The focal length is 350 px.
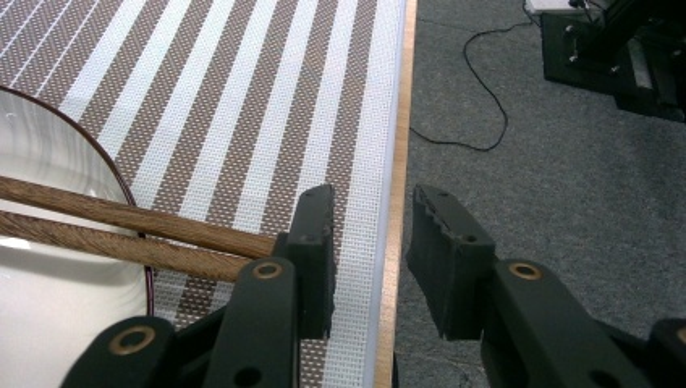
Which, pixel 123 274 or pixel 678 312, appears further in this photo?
pixel 678 312

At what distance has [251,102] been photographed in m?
0.169

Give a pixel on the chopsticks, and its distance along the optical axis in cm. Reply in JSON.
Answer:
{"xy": [122, 244], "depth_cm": 9.9}

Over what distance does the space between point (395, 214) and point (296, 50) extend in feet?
0.329

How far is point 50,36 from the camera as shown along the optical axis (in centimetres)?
17.3

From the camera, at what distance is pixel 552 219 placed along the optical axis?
898 millimetres

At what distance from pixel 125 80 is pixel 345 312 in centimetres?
14.9

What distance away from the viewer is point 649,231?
914mm

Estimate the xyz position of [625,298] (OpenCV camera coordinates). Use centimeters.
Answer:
(67.7, 25.2, 83.3)

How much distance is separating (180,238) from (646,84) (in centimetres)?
148.3

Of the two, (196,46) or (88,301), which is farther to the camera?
(196,46)

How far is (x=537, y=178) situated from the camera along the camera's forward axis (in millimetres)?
943

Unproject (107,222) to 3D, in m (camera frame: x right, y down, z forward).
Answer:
(-0.071, 0.009, 0.106)

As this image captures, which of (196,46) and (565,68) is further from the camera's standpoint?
(565,68)

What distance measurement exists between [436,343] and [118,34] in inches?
30.19

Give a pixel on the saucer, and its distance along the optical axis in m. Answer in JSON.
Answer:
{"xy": [49, 314], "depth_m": 0.116}

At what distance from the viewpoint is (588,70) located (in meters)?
1.113

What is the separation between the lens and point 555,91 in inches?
42.59

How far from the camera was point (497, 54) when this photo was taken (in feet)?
3.672
